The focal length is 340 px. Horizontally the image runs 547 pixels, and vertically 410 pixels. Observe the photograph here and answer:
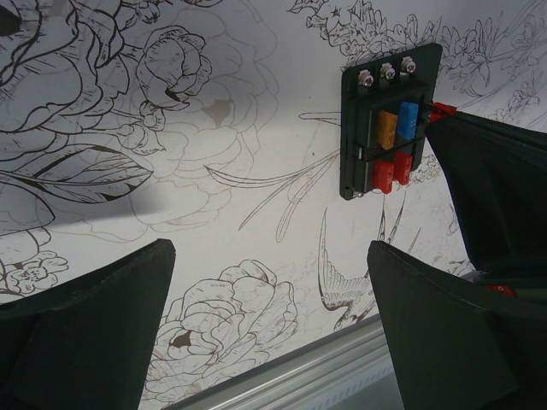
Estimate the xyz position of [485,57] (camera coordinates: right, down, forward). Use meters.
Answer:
(0.144, -0.102, 0.226)

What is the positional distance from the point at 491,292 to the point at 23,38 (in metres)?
0.159

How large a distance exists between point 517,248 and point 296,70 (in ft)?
0.433

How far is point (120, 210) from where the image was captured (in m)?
0.153

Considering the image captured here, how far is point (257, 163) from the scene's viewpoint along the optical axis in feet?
0.584

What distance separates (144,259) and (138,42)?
0.261ft

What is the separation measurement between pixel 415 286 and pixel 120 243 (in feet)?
0.436

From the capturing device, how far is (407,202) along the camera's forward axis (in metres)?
0.273

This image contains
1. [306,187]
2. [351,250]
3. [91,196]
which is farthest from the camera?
[351,250]

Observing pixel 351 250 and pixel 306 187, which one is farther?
pixel 351 250

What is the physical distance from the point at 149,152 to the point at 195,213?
42 millimetres

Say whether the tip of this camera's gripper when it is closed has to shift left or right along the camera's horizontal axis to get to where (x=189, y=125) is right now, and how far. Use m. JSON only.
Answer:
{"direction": "left", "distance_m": 0.032}

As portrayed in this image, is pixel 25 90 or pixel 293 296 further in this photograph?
pixel 293 296

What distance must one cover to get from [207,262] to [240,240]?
0.023m

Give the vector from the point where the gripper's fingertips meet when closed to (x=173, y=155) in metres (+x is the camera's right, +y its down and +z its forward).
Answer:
(-0.040, -0.041, 0.003)

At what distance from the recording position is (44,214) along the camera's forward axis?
0.451ft

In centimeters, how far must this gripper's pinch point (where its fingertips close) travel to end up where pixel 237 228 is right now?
4.8

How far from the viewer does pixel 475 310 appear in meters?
0.072

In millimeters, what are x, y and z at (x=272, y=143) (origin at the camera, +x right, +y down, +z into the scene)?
(-1, -33, 176)

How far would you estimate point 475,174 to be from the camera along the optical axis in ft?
0.551

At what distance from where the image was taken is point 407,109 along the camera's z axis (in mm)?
178

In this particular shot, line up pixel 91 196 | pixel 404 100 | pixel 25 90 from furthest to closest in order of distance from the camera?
pixel 404 100 > pixel 91 196 > pixel 25 90

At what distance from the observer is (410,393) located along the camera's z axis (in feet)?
0.348

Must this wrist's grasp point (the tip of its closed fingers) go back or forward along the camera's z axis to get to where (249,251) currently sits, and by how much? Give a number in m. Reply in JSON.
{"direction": "forward", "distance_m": 0.060}

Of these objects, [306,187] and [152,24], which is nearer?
[152,24]

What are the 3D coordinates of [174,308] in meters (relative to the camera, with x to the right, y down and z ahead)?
(-0.061, 0.063, 0.204)

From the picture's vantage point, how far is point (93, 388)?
0.084 metres
